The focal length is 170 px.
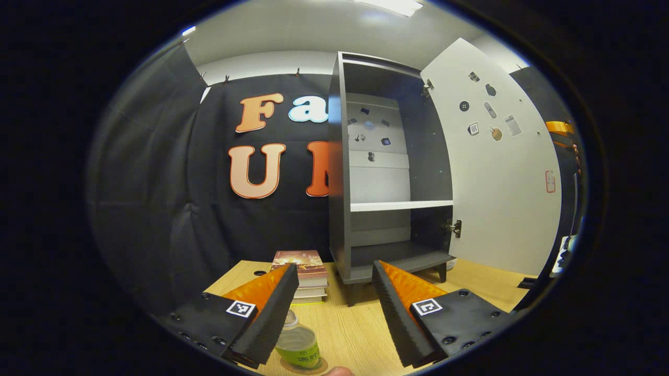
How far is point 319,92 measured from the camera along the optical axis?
0.86m

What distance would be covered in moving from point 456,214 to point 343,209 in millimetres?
355

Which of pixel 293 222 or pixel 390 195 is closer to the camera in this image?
pixel 390 195

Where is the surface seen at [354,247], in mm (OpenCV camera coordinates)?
(83, 255, 606)

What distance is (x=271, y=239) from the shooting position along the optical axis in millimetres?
773

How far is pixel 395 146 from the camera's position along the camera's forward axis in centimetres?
68.5

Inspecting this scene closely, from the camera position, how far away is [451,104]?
0.38 meters

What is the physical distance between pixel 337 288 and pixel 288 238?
383 millimetres

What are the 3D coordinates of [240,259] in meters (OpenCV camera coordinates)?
(-0.520, 0.445, 0.761)

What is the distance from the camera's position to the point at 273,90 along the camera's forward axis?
32.35 inches

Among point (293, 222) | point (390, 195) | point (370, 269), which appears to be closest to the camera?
point (370, 269)

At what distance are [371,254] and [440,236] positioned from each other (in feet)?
0.84

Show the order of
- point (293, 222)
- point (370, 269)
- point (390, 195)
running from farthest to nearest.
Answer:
point (293, 222) → point (390, 195) → point (370, 269)

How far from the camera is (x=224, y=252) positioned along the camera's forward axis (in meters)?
0.75

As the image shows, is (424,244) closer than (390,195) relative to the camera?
Yes

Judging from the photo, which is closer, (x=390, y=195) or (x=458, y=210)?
(x=458, y=210)

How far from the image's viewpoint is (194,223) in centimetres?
62.2

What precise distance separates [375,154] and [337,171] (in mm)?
288

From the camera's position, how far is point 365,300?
1.343 feet

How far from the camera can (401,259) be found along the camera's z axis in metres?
0.44

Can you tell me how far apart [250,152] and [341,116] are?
580mm

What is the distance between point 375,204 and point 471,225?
0.31 meters

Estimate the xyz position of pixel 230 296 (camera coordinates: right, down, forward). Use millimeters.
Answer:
(-68, 80, 72)
